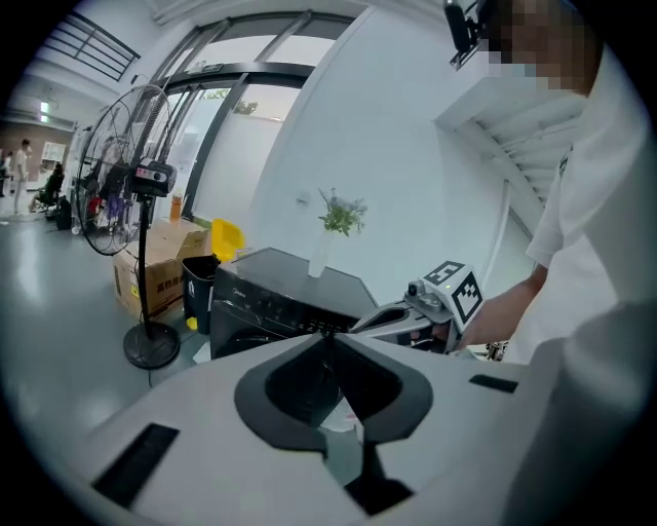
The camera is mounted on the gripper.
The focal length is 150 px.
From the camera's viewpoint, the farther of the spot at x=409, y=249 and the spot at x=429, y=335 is the spot at x=409, y=249.
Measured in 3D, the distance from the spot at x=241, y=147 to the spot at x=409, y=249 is 73.4 inches.
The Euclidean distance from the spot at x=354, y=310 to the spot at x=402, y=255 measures 34.3 inches.
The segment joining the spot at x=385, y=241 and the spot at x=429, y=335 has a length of 40.9 inches.
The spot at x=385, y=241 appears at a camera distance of 44.8 inches.
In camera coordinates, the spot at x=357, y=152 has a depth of 40.3 inches.
